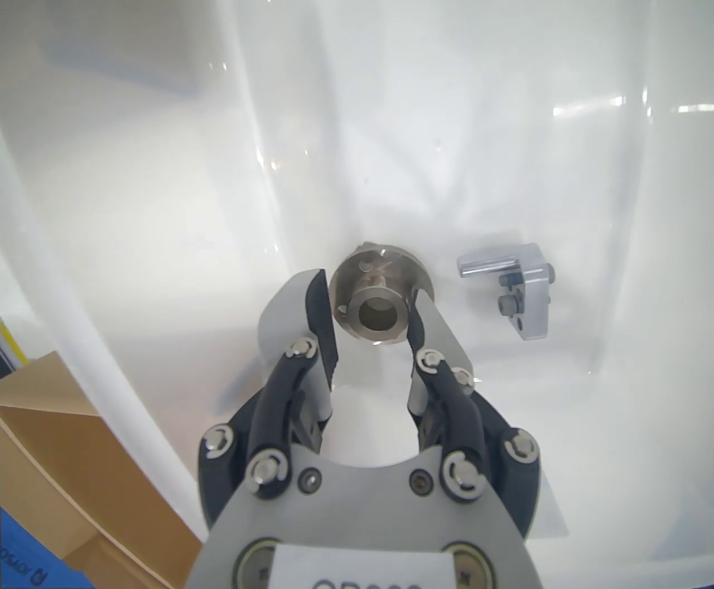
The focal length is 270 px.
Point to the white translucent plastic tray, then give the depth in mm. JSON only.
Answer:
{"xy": [166, 222], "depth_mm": 81}

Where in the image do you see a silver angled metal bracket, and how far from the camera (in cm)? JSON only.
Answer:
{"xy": [521, 295], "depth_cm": 11.1}

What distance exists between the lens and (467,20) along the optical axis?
0.299 feet

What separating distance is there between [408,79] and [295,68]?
0.150 feet

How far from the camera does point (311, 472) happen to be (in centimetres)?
6.4

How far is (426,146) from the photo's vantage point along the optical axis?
0.363ft

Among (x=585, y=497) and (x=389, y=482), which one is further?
(x=585, y=497)

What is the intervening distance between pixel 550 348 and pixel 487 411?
0.287 feet

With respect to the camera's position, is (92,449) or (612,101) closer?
(612,101)

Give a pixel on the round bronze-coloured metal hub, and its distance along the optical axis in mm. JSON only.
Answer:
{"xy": [379, 295], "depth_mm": 120}

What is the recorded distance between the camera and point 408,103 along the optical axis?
0.105 meters

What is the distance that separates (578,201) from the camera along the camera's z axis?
0.362ft

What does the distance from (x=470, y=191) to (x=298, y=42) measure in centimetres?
9.3

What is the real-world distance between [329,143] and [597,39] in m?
0.111

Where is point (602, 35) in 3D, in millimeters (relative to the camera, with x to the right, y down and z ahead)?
(94, -99, 85)

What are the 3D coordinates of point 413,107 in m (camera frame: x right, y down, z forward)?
(0.024, -0.077, 0.106)

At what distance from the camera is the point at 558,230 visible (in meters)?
0.116

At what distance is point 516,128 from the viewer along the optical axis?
4.07 inches

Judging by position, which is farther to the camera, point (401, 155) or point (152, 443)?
point (401, 155)

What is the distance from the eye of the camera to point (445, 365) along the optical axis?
9.0 cm
